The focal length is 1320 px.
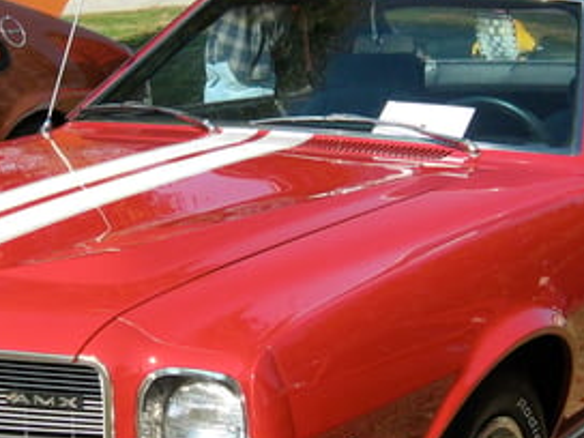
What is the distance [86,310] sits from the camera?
2.45 metres

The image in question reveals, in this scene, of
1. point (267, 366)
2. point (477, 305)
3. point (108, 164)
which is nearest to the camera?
point (267, 366)

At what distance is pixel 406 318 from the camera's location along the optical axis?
2633 mm

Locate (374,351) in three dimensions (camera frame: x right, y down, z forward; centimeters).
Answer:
(16, 25, 253)

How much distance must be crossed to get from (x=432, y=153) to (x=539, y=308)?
2.29 ft

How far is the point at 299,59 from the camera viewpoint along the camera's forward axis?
4.04 m

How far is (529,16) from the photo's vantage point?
12.7ft

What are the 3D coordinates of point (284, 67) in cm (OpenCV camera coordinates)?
(-2, -46, 405)

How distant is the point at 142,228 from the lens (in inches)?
116

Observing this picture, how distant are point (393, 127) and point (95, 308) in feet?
4.82

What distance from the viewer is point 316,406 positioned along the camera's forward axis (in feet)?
7.76

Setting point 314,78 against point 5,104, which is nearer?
point 314,78

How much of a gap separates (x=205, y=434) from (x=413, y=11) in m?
1.94

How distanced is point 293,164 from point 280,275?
94 cm

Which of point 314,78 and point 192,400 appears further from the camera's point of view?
point 314,78

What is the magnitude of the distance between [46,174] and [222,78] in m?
0.87

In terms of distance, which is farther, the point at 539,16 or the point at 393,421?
the point at 539,16

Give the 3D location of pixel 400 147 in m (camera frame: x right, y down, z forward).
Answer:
(0.29, -0.19, 3.62)

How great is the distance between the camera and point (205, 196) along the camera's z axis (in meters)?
3.20

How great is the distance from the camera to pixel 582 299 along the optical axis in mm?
3224

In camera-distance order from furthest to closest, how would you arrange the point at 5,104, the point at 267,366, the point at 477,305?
the point at 5,104 > the point at 477,305 > the point at 267,366

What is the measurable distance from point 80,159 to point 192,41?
81 centimetres

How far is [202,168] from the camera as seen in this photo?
3.48 metres
